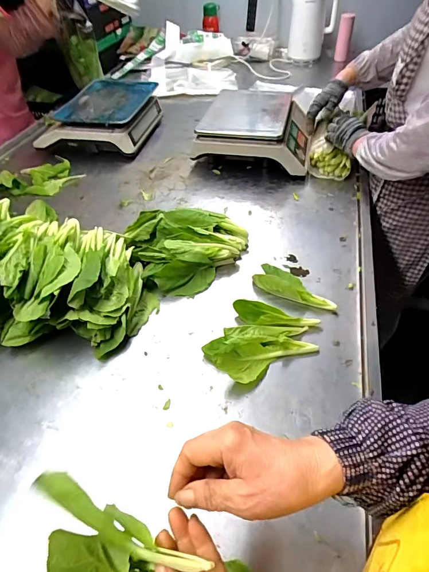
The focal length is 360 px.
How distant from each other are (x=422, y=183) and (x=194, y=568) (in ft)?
2.549

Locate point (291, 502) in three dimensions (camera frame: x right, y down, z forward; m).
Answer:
(0.058, 0.163, 0.271)

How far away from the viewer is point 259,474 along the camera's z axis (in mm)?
278

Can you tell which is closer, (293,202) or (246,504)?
(246,504)

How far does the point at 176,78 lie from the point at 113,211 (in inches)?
41.99

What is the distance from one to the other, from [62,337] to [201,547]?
41.9 centimetres

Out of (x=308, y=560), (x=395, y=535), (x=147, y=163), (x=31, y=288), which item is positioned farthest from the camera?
(x=147, y=163)

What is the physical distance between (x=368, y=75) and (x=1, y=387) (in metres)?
1.073

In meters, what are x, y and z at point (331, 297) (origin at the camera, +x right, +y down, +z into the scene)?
(0.212, 0.021, 0.650)

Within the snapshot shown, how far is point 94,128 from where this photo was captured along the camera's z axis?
1.045 metres

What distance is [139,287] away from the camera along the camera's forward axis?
2.159 ft

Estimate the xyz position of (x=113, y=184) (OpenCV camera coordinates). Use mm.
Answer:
(-280, -281, 992)

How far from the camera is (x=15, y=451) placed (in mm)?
479

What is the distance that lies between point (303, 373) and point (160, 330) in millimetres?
243

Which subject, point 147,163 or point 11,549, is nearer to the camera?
point 11,549

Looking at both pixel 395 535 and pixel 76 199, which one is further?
pixel 76 199

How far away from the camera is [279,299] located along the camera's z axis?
0.655 metres

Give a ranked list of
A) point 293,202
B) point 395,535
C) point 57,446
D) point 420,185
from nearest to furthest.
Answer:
point 395,535 < point 57,446 < point 420,185 < point 293,202

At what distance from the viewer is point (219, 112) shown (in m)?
1.033

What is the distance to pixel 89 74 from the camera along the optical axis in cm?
138.0

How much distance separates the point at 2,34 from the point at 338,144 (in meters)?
1.103

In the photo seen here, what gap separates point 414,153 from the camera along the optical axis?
617mm

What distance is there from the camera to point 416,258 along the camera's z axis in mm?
852
